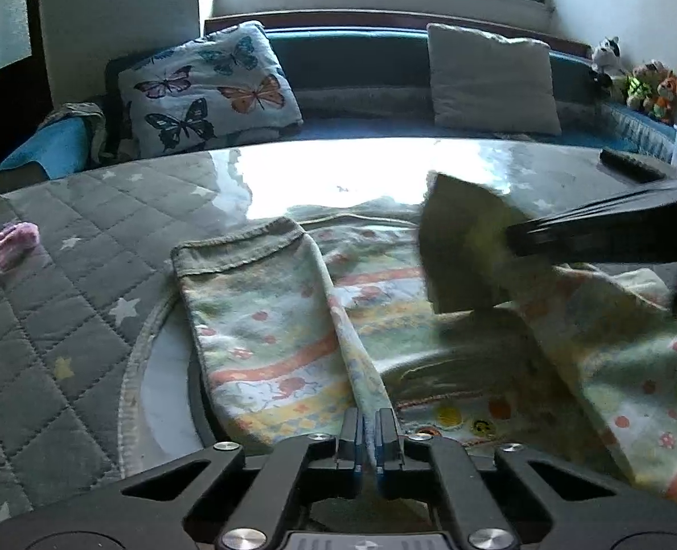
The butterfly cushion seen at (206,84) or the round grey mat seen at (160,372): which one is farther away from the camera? the butterfly cushion
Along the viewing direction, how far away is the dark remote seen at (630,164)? approximately 491 mm
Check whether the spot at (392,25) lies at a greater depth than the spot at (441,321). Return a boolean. true
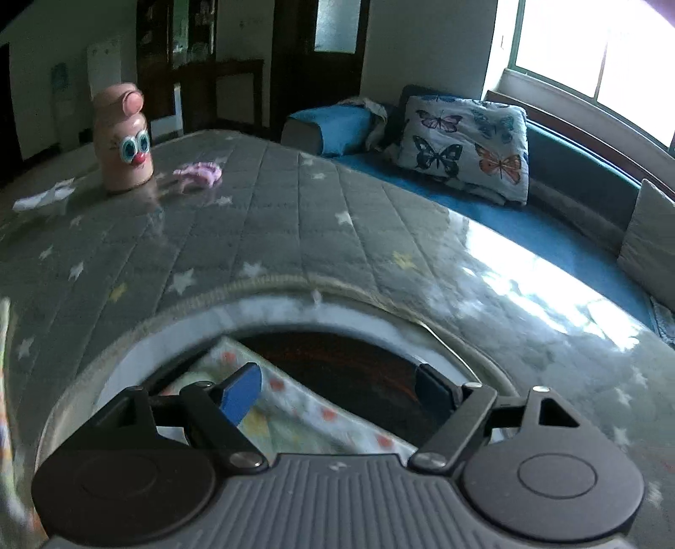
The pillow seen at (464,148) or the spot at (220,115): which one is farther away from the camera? the spot at (220,115)
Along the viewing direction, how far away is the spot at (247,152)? approximately 454 mm
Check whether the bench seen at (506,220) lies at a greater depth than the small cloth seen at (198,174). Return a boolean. true
